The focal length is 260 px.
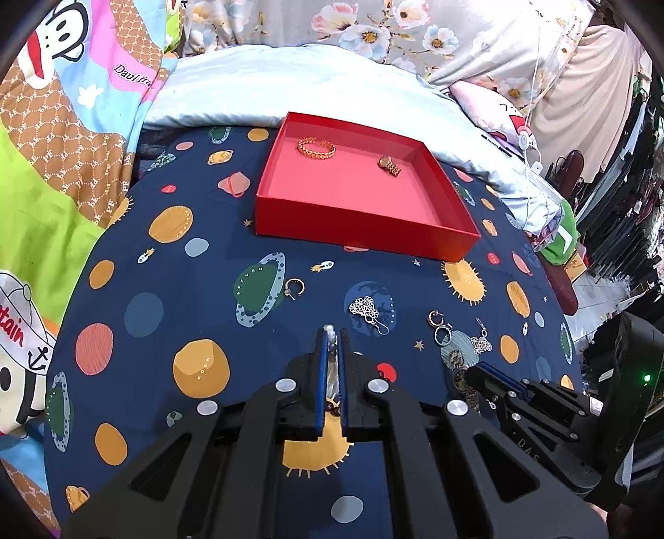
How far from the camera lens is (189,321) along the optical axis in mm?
181

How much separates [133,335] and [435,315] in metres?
0.281

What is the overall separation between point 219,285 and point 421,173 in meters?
0.356

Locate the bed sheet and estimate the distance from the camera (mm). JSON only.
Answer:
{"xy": [216, 249], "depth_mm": 227}

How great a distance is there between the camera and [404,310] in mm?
236

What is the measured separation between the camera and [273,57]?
68.1 centimetres

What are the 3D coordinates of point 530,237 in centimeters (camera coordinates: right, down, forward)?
(57.4, -9.3, 57.3)

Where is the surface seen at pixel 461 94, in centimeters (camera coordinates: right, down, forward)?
(58.7, -80.0, 84.9)

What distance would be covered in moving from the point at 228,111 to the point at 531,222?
77.4 centimetres

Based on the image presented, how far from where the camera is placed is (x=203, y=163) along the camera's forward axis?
0.998ft

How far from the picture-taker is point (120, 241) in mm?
202

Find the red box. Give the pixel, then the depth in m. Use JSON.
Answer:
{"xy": [361, 230], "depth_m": 0.243}

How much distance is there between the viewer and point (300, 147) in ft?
1.169

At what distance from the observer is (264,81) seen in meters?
0.466

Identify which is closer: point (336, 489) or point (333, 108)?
point (336, 489)

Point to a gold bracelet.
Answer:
[316,148]

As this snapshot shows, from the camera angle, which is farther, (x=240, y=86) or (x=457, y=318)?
(x=240, y=86)

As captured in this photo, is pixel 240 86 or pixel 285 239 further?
pixel 240 86

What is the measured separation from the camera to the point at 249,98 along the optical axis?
0.385m

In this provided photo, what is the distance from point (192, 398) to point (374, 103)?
2.187ft
